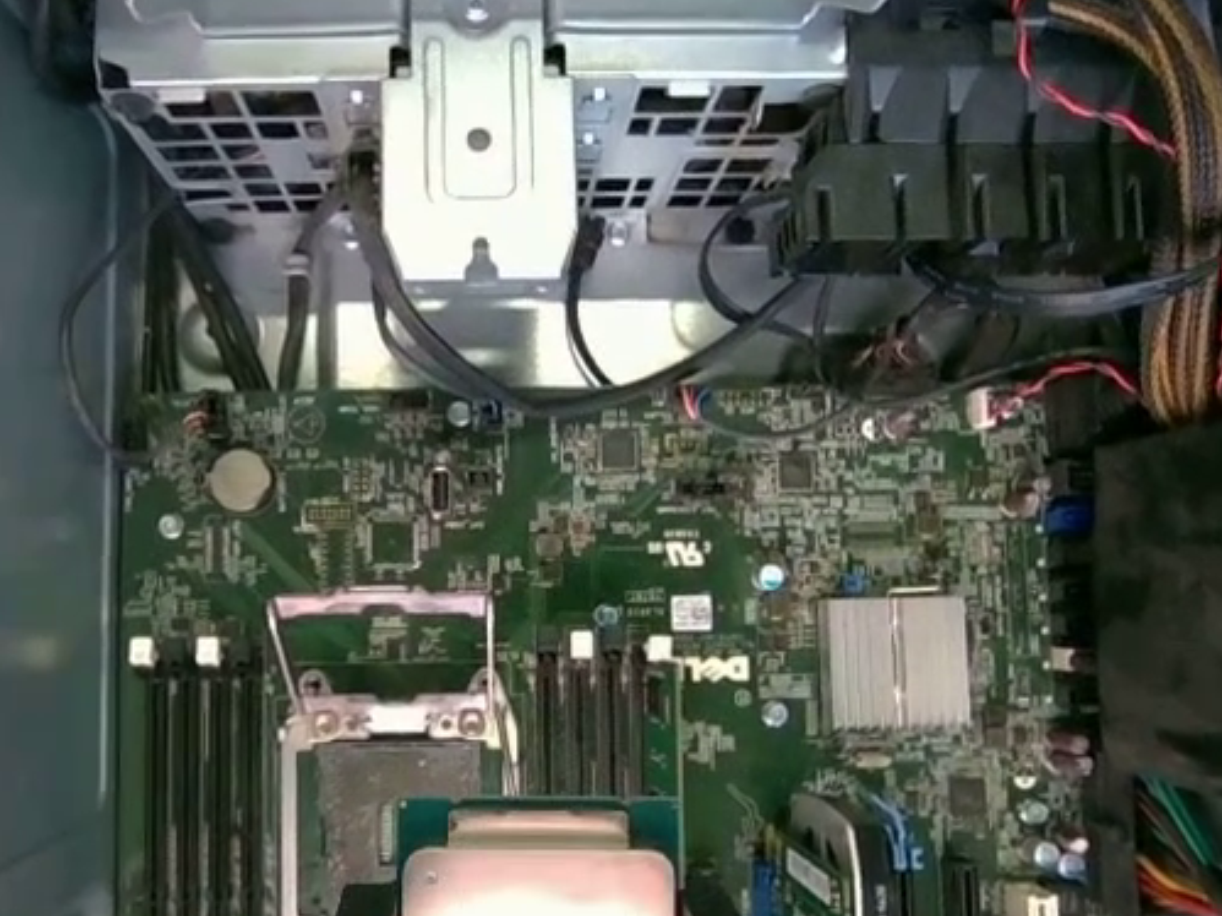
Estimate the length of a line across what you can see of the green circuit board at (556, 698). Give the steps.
True span ≈ 30.0 cm
Opposite edges: (120, 706), (1051, 689)
Apparent span = √((1051 − 120)² + (706 − 689)²) = 931 px
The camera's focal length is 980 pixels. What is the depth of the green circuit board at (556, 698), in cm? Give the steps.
Depth = focal length × true span ÷ apparent span = 980 × 30.0 ÷ 931 = 31.6 cm
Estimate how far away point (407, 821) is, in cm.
15.3
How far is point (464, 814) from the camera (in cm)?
15.4
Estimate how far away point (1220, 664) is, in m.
0.241
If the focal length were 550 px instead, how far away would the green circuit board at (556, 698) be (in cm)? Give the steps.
Depth = focal length × true span ÷ apparent span = 550 × 30.0 ÷ 931 = 17.7 cm
